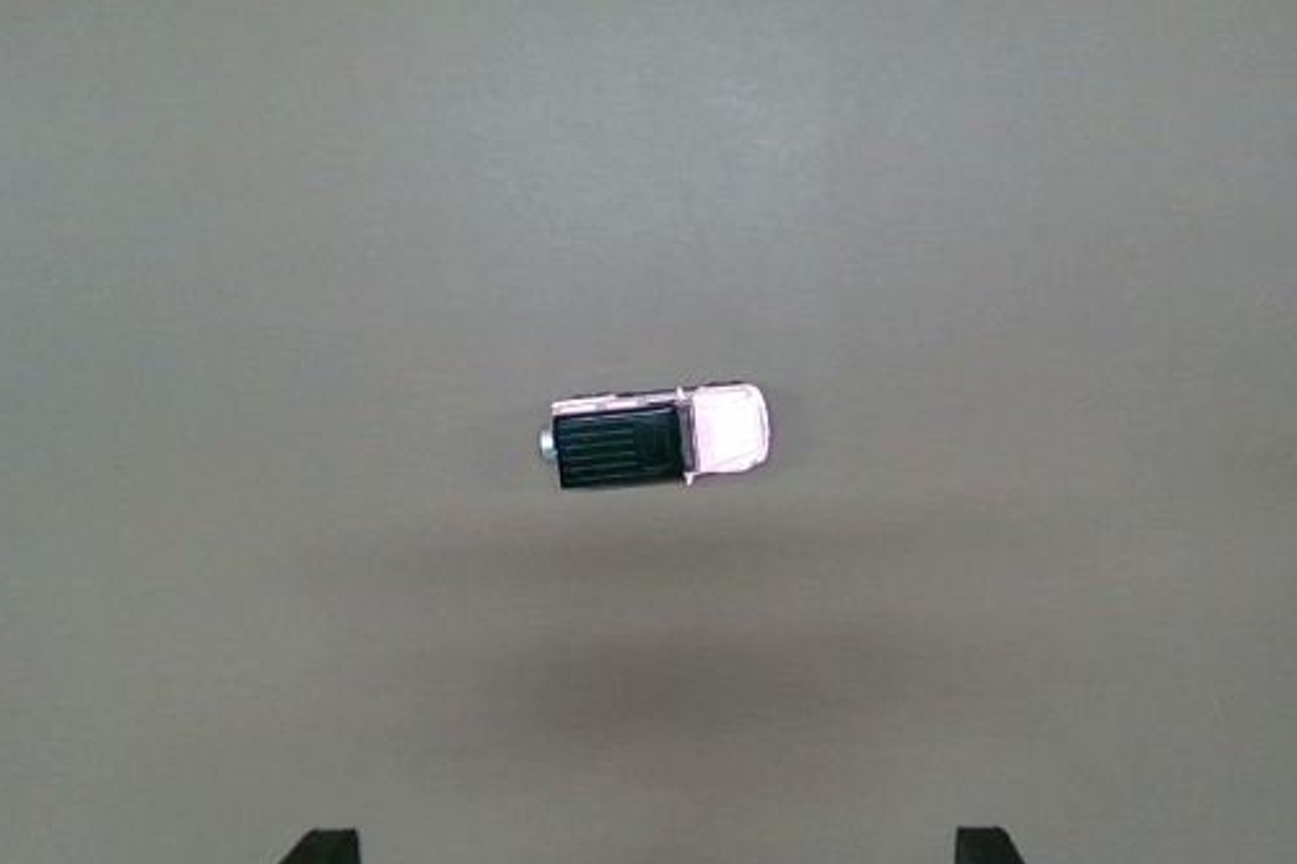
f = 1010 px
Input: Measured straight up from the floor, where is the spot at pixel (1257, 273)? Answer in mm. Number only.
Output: 0
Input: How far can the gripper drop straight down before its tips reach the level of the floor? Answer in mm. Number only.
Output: 458
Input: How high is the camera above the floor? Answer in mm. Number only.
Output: 609
